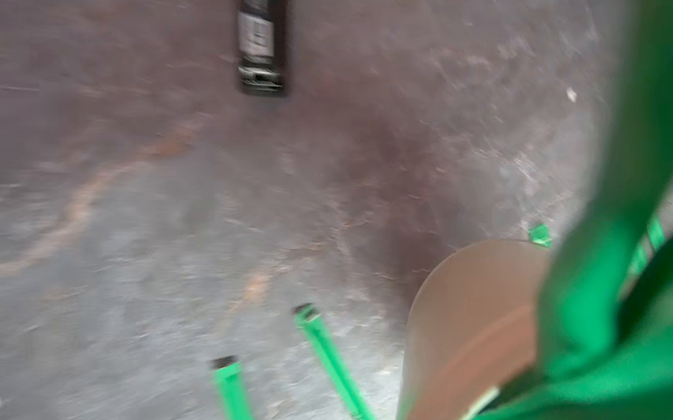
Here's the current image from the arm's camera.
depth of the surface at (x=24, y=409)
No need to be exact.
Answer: 26 cm
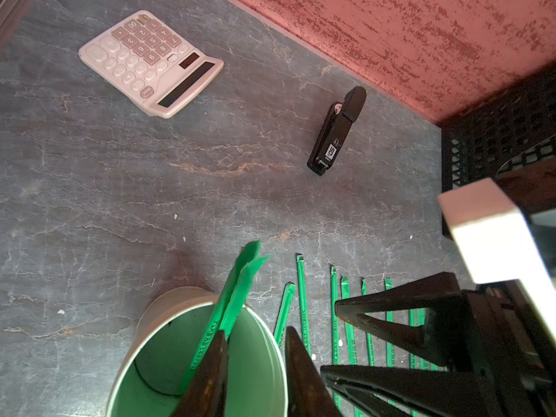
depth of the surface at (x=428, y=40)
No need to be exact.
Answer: 46 cm
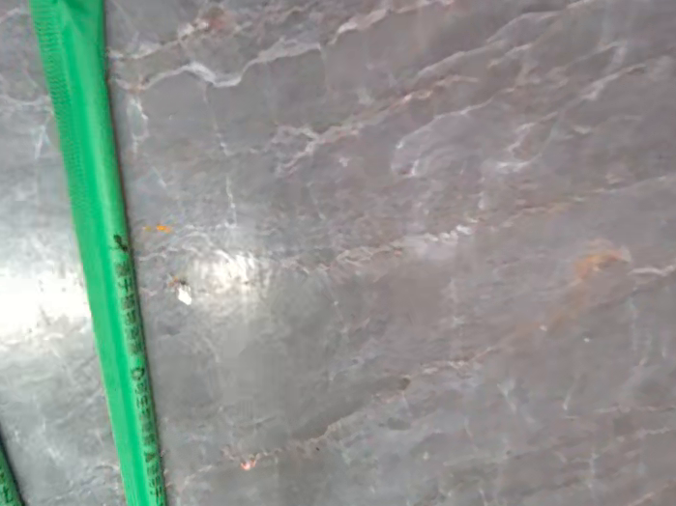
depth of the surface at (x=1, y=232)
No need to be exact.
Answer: 15 cm
